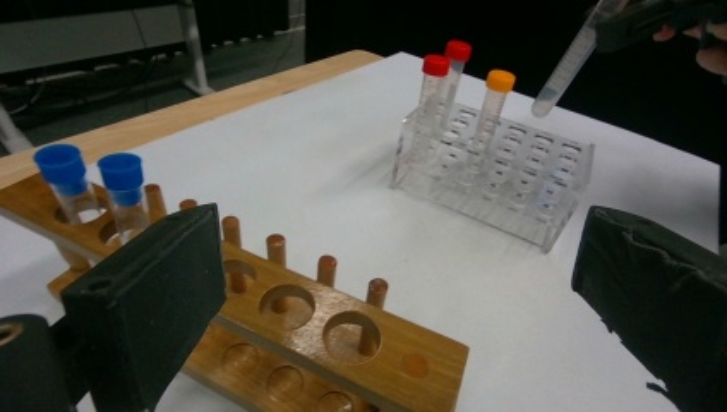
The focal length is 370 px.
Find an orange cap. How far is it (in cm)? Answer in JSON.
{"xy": [501, 79], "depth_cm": 29.5}
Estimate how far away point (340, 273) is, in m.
0.280
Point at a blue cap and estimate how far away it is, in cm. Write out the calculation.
Location: (59, 160)
Endpoints: (54, 145), (69, 195)
Span in pixels = sqrt((69 - 54)^2 + (195 - 145)^2) = 52 px
Actual span ≈ 2.2 cm
Distance = focal length * actual span / span in pixels = 370 * 2.2 / 52 = 15.7 cm
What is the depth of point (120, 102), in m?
1.672
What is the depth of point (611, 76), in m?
0.826
